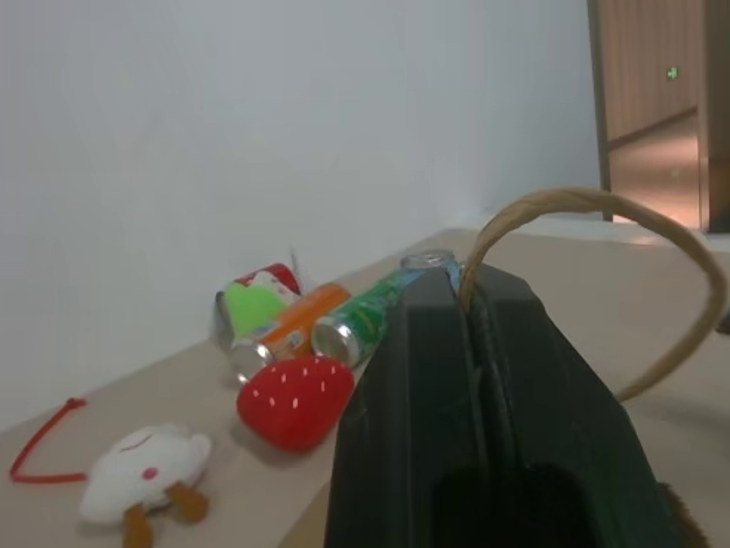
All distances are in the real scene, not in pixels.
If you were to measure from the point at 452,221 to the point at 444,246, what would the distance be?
0.11 m

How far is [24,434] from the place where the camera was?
57.7 centimetres

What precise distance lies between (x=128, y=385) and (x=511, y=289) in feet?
2.06

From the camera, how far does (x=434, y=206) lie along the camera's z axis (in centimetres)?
93.0

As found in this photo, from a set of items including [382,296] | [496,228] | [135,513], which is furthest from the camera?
[382,296]

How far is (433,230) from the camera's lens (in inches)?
36.91

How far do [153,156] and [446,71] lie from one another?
0.48 meters

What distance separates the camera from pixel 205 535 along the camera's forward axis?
15.29 inches

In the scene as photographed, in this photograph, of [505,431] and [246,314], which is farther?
[246,314]

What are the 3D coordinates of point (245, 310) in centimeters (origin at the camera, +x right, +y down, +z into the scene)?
(-12.6, 3.8, 63.3)

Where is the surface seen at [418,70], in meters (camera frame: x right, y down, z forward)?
(0.081, -0.310, 0.875)

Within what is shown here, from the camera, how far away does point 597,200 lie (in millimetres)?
93

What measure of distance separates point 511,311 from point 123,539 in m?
0.40

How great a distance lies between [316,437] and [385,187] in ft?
1.61

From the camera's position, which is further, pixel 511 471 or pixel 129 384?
pixel 129 384

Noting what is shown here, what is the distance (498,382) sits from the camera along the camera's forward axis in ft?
0.21

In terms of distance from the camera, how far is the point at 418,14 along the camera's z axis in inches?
33.92

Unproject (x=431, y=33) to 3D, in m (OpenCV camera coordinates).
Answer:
(0.103, -0.371, 0.882)

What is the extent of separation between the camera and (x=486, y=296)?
7.8 centimetres

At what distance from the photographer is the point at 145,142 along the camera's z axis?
646 millimetres

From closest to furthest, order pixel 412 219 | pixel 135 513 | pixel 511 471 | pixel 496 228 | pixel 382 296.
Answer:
pixel 511 471, pixel 496 228, pixel 135 513, pixel 382 296, pixel 412 219

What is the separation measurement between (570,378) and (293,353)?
1.642 feet

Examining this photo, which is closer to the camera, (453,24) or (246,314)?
(246,314)
